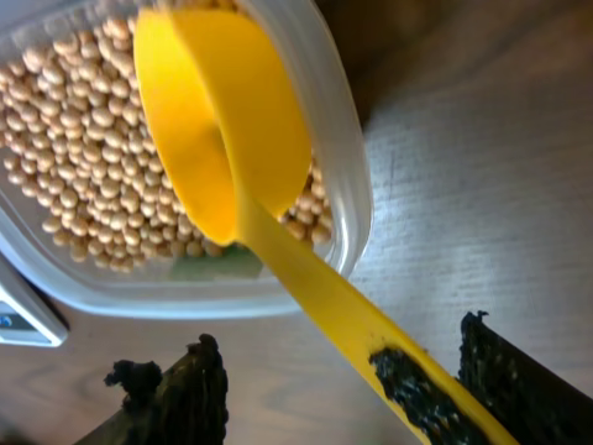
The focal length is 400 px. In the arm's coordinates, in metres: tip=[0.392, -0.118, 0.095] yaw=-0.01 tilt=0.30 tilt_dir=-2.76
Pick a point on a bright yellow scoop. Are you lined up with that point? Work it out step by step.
Bright yellow scoop: pixel (211, 160)
Spot straight below the gripper: (392, 180)
Error right in the picture: about -0.054 m
Error up in the picture: about 0.027 m
Picture right, in the arm's axes = (cos(yaw), sin(yaw)) = (cos(-0.01), sin(-0.01)) = (1.000, -0.010)
Picture up, in the arm's axes = (-sin(yaw), cos(yaw)) = (0.010, 1.000)
Move = error right * picture right + error up * picture up = -0.054 * (1.000, -0.010) + 0.027 * (0.010, 1.000) = (-0.054, 0.028) m
New position = tip + move = (0.392, -0.118) + (-0.054, 0.028) = (0.338, -0.090) m
Length of the move = sqrt((-0.054)^2 + 0.028^2) = 0.061 m
Lined up (within 0.02 m)? 0.061 >= 0.02, so no
